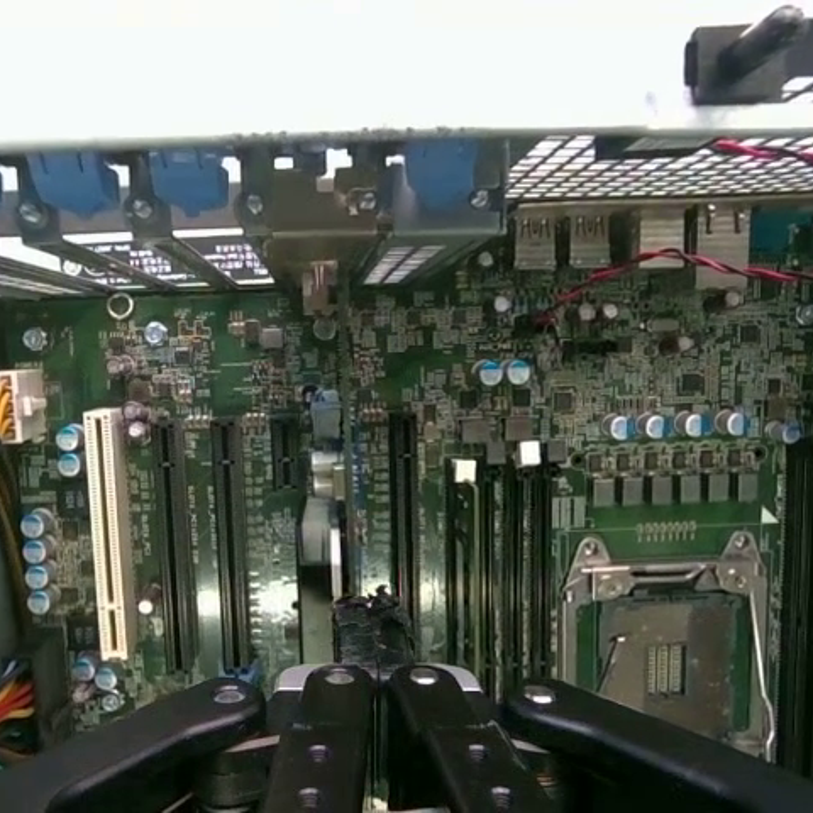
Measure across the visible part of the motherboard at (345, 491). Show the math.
Real size ≈ 27.4 cm
Edge pixels: (23, 497), (786, 483)
Size in the image = √((786 - 23)² + (497 - 483)²) = 763 px
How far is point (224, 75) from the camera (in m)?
0.080
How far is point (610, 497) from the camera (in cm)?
23.1
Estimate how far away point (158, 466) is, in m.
0.230
